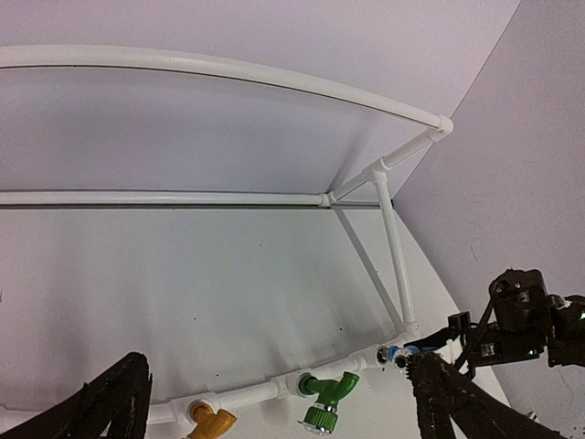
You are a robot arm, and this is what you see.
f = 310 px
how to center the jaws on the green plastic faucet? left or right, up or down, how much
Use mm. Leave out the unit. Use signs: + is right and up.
40, -255

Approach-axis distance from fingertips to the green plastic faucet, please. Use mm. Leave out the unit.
107

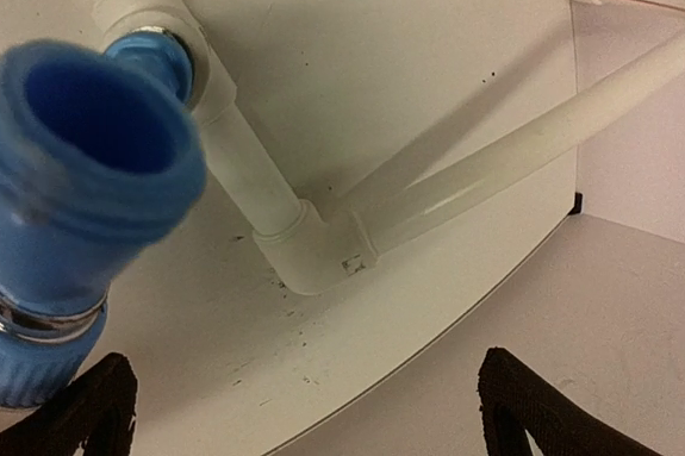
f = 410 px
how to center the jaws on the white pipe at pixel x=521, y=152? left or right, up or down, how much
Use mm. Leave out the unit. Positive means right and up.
112, 8

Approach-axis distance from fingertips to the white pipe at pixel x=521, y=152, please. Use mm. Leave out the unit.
120

